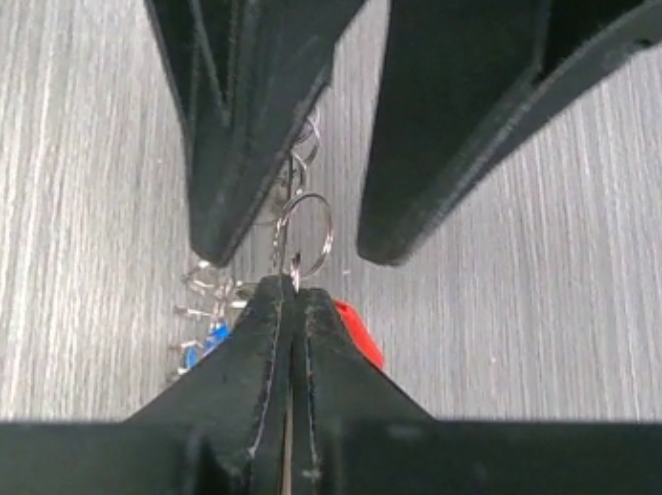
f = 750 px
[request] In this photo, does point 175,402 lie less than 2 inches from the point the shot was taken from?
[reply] no
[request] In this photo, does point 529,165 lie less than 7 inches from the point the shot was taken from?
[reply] no
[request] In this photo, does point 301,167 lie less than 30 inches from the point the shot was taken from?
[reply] yes
